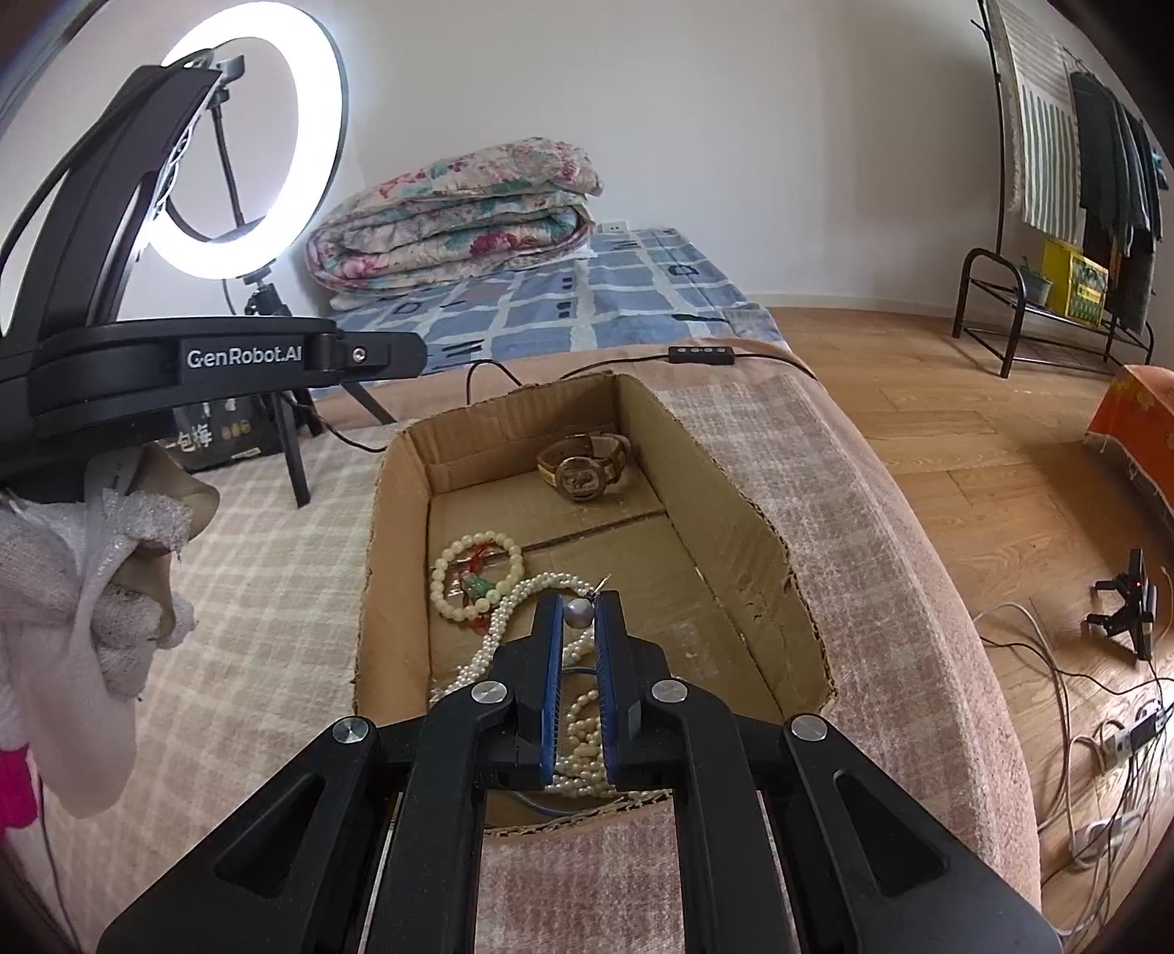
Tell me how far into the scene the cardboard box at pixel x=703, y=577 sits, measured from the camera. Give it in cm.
23.5
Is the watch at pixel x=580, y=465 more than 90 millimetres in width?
no
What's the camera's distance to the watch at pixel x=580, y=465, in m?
0.288
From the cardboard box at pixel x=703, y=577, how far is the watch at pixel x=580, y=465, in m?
0.106
